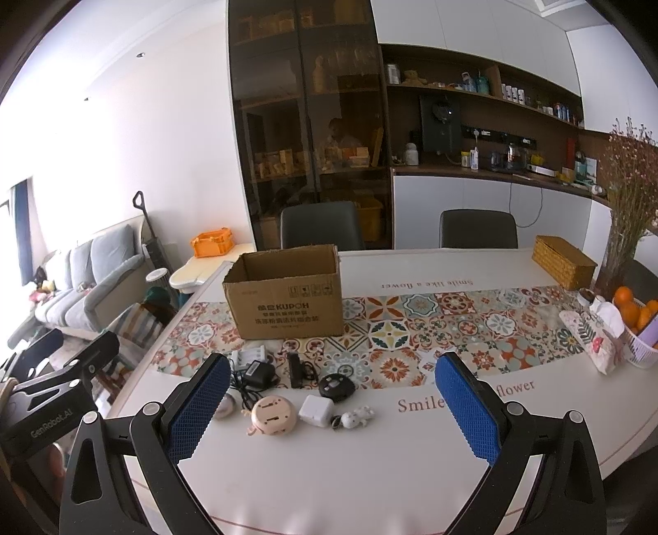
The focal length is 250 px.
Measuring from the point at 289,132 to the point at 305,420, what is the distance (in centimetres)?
140.4

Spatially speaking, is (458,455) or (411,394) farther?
(411,394)

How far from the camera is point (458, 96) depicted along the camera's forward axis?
1.142 metres

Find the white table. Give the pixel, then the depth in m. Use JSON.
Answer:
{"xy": [329, 473], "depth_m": 0.281}

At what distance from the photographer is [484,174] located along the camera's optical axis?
3.738ft

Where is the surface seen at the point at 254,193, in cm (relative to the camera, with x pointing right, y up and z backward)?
(-47.6, 54.4, -141.9)

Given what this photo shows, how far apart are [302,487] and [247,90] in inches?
65.21

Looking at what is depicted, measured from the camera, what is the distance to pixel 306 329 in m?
0.519

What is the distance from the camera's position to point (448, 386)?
94 mm

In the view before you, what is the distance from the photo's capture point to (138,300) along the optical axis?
5.681ft

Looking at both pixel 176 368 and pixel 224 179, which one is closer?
pixel 176 368

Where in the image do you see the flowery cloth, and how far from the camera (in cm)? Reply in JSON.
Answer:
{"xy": [411, 325], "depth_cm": 54.3}

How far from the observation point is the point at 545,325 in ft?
1.506

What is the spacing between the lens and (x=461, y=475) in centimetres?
24.4

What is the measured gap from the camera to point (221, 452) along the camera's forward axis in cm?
30.8

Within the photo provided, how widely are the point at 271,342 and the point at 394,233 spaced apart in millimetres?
1021

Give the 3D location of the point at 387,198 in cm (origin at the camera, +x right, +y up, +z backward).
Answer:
(31.5, 49.0, -138.4)

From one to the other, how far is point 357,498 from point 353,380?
21.7 centimetres

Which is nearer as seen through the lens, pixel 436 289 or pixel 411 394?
pixel 411 394
